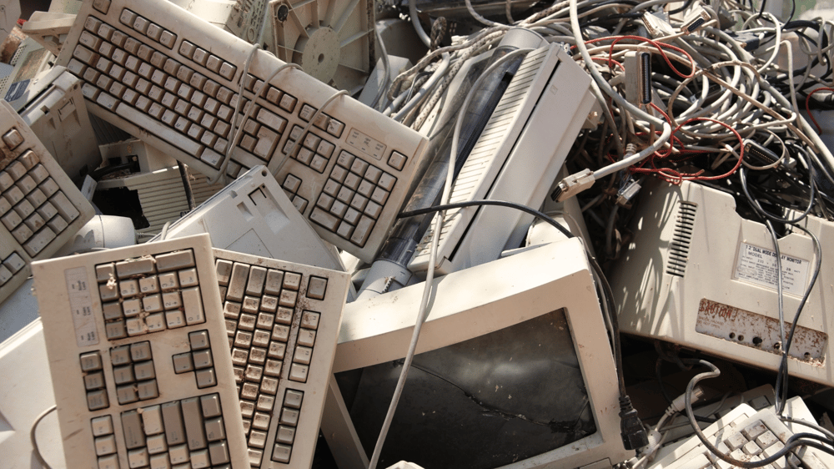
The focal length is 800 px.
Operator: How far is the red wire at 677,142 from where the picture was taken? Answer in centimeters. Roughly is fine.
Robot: Approximately 111 cm.
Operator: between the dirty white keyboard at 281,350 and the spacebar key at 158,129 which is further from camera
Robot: The spacebar key.
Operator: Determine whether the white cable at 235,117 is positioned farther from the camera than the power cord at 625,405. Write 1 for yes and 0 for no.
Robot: 1
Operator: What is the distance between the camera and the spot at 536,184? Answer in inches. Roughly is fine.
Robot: Approximately 39 in.
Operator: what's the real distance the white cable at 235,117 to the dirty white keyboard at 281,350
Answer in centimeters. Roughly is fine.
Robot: Approximately 33 cm.
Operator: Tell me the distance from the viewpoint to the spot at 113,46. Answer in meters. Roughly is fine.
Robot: Approximately 1.04 m.
